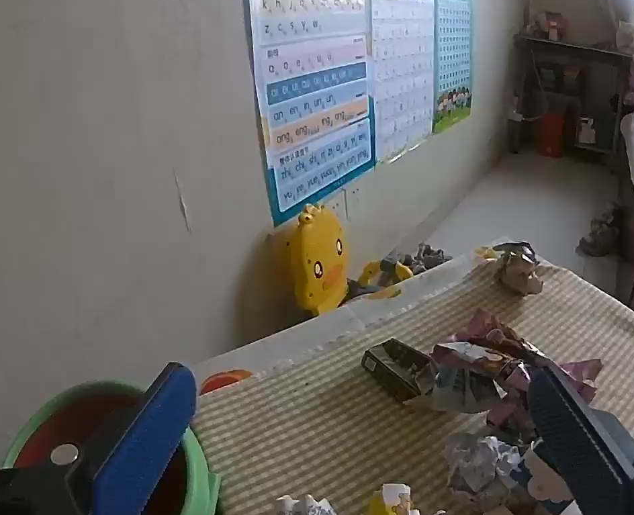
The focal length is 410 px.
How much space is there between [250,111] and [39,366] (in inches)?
21.35

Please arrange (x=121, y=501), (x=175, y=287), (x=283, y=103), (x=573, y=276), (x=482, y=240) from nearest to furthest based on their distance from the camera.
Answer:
1. (x=121, y=501)
2. (x=573, y=276)
3. (x=175, y=287)
4. (x=283, y=103)
5. (x=482, y=240)

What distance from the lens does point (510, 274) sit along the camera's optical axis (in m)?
0.484

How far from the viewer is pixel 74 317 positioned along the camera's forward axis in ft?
1.730

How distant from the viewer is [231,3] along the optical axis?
1.894ft

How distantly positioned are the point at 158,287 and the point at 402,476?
486 mm

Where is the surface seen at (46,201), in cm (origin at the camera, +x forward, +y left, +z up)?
(45.3, 35.8, 7.2)

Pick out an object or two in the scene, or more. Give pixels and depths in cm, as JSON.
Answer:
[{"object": "striped table mat", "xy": [336, 427], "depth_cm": 37.2}]

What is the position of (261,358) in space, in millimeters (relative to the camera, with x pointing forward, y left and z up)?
(460, 65, -114)

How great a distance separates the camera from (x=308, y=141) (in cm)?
84.3

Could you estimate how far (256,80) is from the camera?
0.680 metres

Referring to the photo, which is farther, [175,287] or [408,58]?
[408,58]

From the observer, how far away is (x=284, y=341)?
48.2cm

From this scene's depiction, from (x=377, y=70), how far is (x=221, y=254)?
60.4 centimetres

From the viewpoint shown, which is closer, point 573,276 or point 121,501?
point 121,501

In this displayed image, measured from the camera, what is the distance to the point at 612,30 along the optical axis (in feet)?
5.630

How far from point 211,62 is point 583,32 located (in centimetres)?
242.4

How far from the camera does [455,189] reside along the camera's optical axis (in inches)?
64.22
